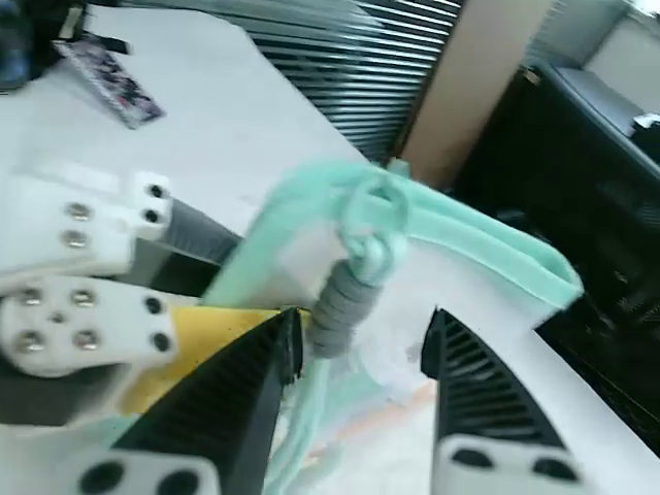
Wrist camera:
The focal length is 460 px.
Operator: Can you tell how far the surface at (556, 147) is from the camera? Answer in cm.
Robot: ~52.2 centimetres.
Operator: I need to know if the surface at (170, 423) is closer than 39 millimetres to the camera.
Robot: No.
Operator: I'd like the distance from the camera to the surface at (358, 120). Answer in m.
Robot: ~1.070 metres.
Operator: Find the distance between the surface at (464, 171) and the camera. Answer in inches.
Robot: ~55.0 inches.
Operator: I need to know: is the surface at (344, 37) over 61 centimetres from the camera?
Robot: Yes.
